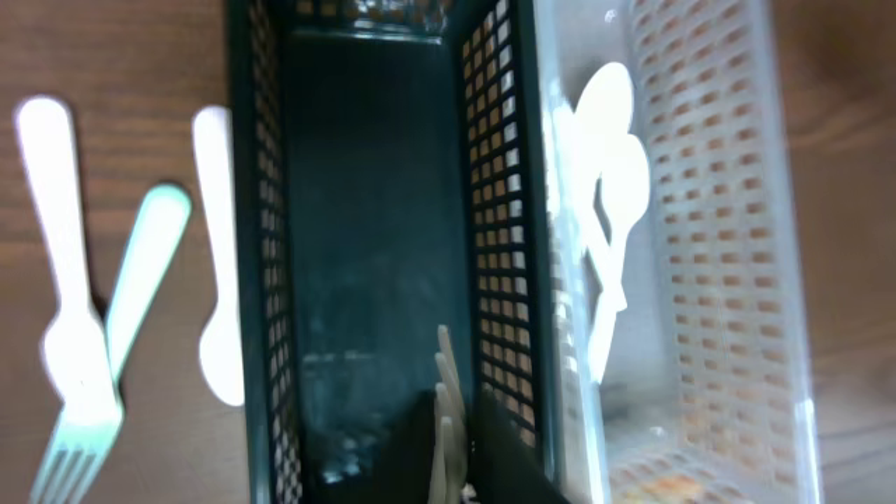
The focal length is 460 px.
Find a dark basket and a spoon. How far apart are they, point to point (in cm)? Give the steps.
Dark basket: at (389, 175), depth ≈ 26.4 cm
Spoon: at (213, 149), depth ≈ 24.1 cm
Gap across the image ≈ 9.2 cm
Depth gap = 26.4 - 24.1 = 2.3 cm
Distance = sqrt(gap across the image^2 + depth gap^2) = sqrt(9.2^2 + 2.3^2) = 9.5 cm
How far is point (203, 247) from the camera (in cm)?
24.1
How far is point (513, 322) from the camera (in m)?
0.225
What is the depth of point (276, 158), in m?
0.214
